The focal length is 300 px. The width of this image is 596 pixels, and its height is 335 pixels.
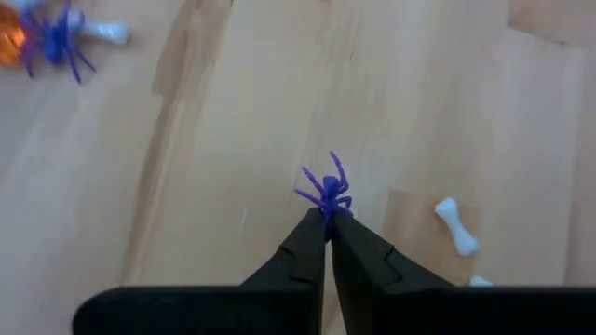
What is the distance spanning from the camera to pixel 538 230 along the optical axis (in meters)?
0.136

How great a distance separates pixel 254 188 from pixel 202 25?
7.6 centimetres

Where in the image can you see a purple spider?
(327, 189)

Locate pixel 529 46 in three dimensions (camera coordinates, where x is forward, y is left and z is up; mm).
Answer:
(148, -114, 62)

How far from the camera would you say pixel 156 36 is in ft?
0.429

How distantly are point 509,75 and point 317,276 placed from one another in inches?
5.73

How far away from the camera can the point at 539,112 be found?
14.4 centimetres

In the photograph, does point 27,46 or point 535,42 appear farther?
point 535,42

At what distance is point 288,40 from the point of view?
136 millimetres

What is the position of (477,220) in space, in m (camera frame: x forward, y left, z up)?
(0.134, -0.079, -0.022)

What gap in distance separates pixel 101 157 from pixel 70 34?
2.12 inches

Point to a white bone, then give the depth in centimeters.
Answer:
(457, 228), 13.1 centimeters

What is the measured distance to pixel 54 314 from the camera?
113mm

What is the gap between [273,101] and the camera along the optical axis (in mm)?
132

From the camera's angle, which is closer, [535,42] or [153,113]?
[153,113]

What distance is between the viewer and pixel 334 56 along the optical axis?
138mm

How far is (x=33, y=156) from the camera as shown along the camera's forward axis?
0.119m

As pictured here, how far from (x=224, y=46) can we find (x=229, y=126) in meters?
0.037
